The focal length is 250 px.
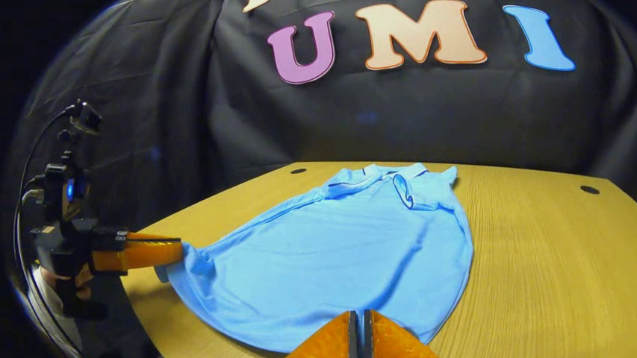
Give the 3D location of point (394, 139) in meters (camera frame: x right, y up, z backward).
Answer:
(0.238, 0.148, -0.730)

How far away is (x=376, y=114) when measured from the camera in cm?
73.0

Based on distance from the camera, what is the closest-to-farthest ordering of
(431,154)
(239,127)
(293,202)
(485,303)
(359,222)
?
(485,303)
(359,222)
(293,202)
(431,154)
(239,127)

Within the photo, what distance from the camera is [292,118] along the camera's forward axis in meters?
0.90

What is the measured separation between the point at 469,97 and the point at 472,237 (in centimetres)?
51.8

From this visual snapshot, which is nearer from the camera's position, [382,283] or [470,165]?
[382,283]

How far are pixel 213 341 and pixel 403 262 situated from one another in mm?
229

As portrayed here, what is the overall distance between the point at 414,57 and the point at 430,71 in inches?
2.88

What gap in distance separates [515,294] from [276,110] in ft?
3.17

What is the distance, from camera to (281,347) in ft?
0.48

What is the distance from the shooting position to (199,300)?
8.29 inches

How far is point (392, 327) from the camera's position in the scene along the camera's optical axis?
0.10 metres

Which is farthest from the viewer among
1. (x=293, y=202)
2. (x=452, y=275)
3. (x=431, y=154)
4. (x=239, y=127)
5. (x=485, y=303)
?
(x=239, y=127)

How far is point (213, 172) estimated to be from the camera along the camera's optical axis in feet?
3.08

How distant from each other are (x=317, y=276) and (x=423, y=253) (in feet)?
0.43

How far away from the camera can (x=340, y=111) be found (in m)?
0.79

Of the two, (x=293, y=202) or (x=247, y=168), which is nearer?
(x=293, y=202)

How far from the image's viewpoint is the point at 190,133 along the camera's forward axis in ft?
2.78

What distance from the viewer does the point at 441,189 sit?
409mm

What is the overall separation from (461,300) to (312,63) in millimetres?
865

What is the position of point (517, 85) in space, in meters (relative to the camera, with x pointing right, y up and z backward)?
(0.525, 0.334, -0.447)

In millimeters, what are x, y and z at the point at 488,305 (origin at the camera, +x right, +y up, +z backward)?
(145, -122, -141)

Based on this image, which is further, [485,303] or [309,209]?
[309,209]
